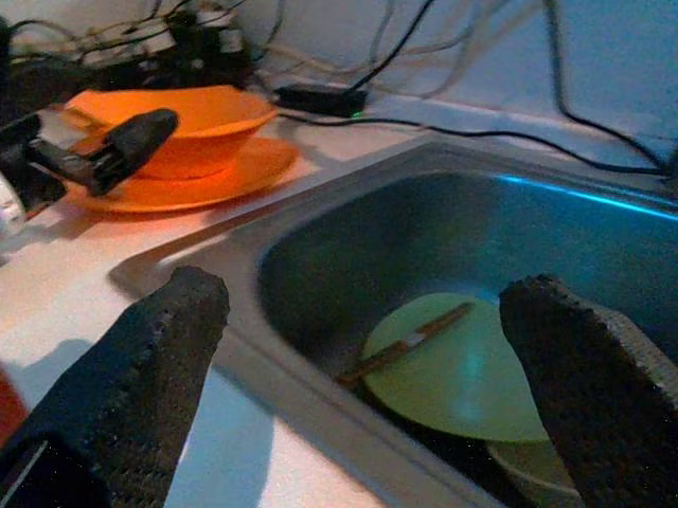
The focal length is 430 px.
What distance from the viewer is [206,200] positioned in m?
0.34

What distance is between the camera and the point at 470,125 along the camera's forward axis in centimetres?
55.0

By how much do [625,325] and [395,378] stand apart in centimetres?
34.5

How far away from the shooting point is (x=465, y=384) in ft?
1.30

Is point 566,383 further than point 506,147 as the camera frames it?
No

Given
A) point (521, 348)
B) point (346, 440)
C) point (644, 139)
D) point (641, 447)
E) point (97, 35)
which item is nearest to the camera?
point (641, 447)

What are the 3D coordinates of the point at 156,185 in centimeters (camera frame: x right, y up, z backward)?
(-16.6, 5.8, -38.4)

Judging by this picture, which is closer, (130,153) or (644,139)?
(130,153)

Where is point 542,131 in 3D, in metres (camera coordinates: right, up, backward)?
(0.240, 0.139, -0.499)

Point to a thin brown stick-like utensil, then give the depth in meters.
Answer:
[406,342], 0.435 meters

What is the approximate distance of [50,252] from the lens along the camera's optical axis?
298 mm

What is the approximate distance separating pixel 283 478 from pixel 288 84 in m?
0.68

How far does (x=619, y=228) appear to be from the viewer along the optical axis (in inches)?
15.80

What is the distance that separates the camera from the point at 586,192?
415 millimetres

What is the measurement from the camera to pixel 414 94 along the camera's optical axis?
595 millimetres

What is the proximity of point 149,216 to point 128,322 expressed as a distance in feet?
0.99

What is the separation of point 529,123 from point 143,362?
0.54m

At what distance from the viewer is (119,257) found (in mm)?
294
